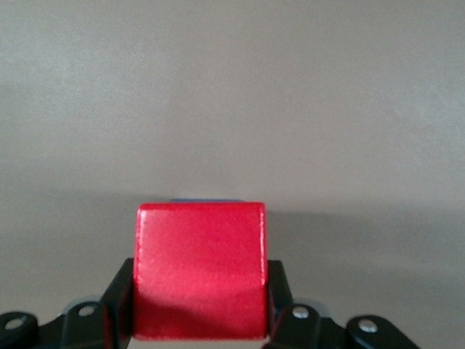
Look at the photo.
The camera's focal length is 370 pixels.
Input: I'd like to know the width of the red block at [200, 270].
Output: Approximately 4.9 cm.
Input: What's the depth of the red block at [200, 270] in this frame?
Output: Approximately 13.4 cm.
